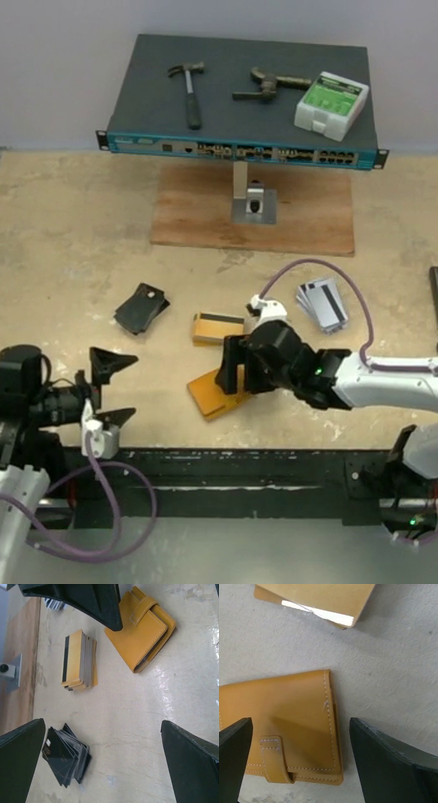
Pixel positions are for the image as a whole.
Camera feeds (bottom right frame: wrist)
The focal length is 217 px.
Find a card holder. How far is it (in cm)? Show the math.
Pixel: (279, 723)
Edges: (271, 677), (287, 783)
Span in the image = √((287 − 271)² + (783 − 677)²) = 107 px
True span ≈ 8.0 cm
Distance = focal length × true span ÷ span in the image = 217 × 8.0 ÷ 107 = 16.2 cm
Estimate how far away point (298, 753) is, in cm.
15.6
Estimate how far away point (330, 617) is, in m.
0.118
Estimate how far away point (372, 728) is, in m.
0.116
